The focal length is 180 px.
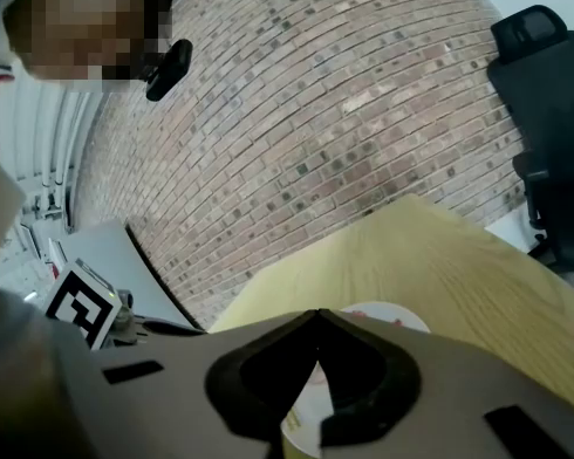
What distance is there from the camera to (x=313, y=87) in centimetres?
56.0

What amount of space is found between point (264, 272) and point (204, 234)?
519 millimetres

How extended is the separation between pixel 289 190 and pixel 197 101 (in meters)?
0.648

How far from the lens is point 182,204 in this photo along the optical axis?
945 mm

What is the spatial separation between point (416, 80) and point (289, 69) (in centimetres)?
50.1

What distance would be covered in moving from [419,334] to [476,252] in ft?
0.542

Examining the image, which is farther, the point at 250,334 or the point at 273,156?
the point at 273,156

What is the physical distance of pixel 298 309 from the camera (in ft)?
0.949

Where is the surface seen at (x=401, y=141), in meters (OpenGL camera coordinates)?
(0.420, 0.336, -0.529)

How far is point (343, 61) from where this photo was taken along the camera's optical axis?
0.487 meters

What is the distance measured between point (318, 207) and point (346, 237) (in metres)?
0.299

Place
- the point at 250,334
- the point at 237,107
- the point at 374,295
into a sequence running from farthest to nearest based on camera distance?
1. the point at 237,107
2. the point at 374,295
3. the point at 250,334

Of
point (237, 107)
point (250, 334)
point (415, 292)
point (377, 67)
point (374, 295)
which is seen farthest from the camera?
point (237, 107)

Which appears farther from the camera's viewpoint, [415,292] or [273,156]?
[273,156]

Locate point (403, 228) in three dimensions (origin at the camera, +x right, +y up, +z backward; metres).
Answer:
(0.221, 0.000, -0.291)

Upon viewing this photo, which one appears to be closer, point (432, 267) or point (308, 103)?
point (432, 267)

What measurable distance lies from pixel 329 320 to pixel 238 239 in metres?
0.855

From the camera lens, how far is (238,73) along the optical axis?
0.617 m

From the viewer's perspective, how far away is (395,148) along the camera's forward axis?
54.6 centimetres

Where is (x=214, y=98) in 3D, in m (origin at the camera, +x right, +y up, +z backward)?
(-0.354, 0.592, -0.688)

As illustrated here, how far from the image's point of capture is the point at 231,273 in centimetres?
100.2

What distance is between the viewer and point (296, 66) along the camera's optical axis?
544mm

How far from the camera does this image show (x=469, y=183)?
47.7cm
